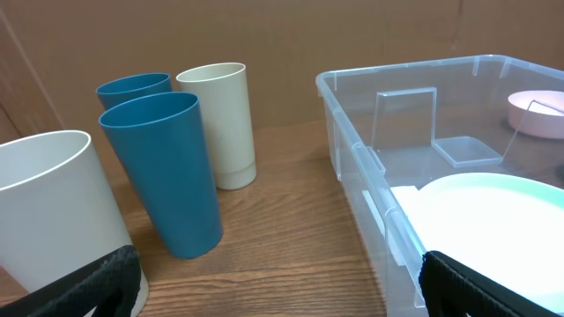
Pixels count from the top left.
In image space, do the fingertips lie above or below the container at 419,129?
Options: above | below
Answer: below
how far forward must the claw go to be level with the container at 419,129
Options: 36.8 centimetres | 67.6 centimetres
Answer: 36.8 centimetres
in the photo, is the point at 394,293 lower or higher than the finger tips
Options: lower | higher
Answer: lower
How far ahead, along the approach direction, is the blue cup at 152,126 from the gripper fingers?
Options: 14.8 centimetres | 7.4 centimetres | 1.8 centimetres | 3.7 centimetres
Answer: 14.8 centimetres
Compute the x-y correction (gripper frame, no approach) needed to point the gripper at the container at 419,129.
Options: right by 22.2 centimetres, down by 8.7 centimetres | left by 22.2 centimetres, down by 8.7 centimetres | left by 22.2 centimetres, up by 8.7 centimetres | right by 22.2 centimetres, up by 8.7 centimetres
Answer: right by 22.2 centimetres, down by 8.7 centimetres
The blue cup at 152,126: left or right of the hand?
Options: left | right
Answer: left
